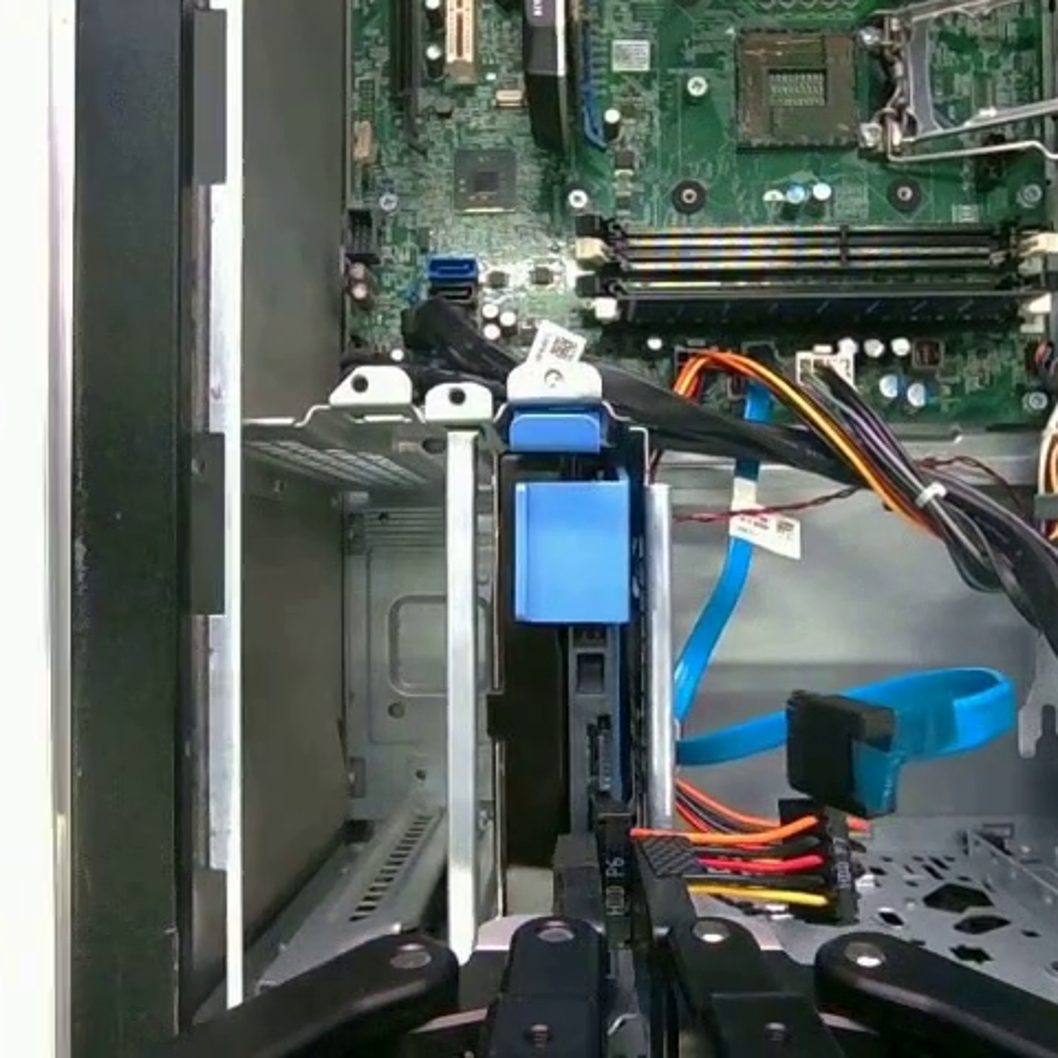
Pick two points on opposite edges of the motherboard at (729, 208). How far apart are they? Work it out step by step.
Physical span ≈ 24.1 cm
Opposite edges: (351, 198), (1045, 217)
Span in pixels = √((1045 - 351)² + (217 - 198)²) = 694 px
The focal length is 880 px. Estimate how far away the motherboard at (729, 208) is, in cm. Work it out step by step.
Depth = focal length × physical span / span in pixels = 880 × 24.1 / 694 = 30.6 cm
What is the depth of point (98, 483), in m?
0.147
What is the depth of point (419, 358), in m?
0.285
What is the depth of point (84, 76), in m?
0.148
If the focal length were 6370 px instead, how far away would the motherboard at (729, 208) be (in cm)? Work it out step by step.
Depth = focal length × physical span / span in pixels = 6370 × 24.1 / 694 = 221.2 cm
